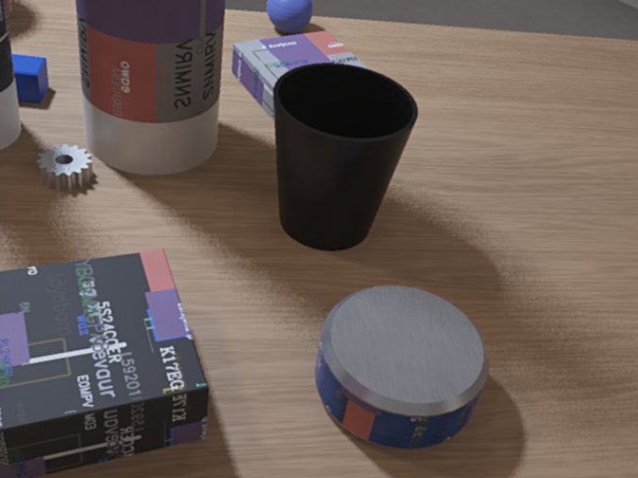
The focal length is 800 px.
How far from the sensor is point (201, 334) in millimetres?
429

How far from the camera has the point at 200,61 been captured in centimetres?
48.9

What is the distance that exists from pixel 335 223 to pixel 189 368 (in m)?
0.15

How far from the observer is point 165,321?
38.2 centimetres

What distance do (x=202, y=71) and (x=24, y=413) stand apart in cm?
24.1

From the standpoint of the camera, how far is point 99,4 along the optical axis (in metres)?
0.46

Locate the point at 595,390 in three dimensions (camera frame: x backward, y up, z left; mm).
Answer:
(-434, -83, -152)

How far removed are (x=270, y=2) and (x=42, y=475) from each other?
45.3 cm

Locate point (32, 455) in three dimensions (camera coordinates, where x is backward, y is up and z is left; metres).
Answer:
(-0.344, -0.091, 0.120)

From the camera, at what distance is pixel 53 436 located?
34.1cm

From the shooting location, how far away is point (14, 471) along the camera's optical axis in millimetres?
347

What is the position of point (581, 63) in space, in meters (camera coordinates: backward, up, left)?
(-0.739, 0.164, -0.244)

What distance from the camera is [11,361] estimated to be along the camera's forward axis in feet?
1.16

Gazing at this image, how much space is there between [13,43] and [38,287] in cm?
31.2

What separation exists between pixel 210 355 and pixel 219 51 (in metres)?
0.20

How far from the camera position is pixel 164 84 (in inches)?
19.08

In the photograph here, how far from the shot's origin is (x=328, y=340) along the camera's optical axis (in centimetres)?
39.2
